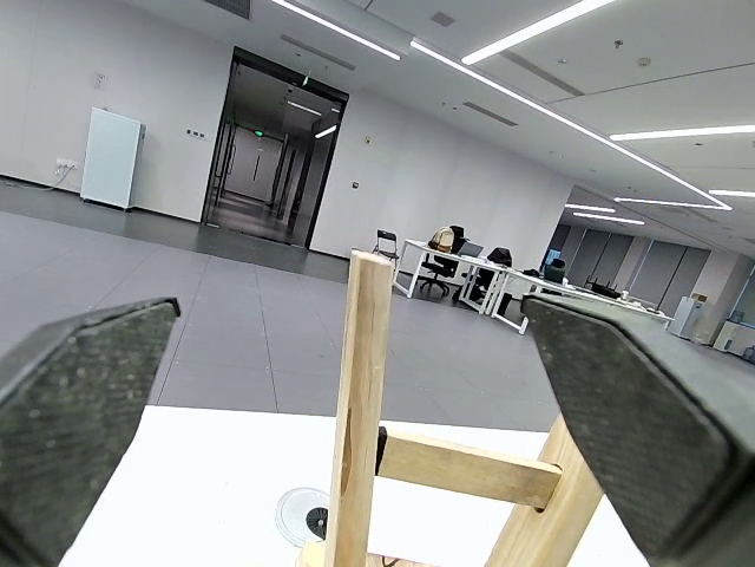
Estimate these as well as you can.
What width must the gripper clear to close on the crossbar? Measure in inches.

I'd estimate 1.1 in.

